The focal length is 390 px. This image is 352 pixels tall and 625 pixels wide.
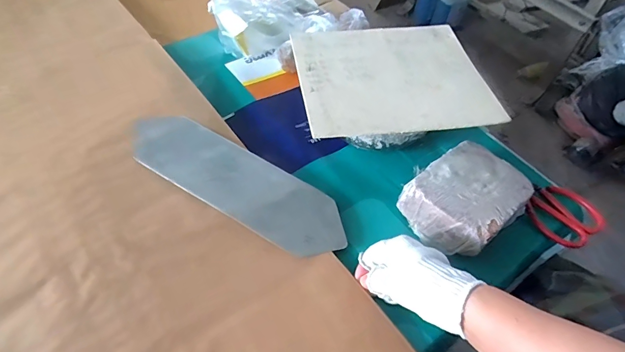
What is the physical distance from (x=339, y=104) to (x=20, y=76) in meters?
0.516

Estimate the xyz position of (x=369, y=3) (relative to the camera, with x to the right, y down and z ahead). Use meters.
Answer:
(0.344, -1.048, 2.344)

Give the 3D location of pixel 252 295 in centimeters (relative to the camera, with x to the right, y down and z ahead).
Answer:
(-6.7, 13.2, 42.8)

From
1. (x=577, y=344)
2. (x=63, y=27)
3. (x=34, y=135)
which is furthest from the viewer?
(x=63, y=27)

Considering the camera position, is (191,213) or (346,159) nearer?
(191,213)

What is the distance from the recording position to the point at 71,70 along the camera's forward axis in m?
0.630

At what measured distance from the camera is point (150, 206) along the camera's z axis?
1.590ft

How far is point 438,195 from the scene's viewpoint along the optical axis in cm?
47.7

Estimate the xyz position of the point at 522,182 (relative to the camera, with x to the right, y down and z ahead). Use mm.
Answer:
(276, 9, 509)

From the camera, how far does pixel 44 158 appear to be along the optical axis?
512 millimetres

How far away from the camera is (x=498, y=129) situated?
163.9 cm

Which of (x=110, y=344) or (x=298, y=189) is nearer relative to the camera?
(x=110, y=344)

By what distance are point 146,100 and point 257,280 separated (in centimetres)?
34.1

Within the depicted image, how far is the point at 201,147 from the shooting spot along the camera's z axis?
0.546 metres

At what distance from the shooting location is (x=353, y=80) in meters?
0.580

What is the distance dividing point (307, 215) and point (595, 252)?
1.225 metres

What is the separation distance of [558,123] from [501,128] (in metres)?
0.241

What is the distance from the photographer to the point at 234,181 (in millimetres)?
517

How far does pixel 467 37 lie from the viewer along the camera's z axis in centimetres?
221.7

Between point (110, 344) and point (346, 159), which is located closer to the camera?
point (110, 344)

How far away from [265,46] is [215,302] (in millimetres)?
467

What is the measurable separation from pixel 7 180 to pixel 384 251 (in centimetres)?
47.3

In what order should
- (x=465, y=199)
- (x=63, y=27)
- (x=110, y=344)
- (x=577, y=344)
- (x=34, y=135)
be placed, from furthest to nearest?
(x=63, y=27), (x=34, y=135), (x=465, y=199), (x=110, y=344), (x=577, y=344)
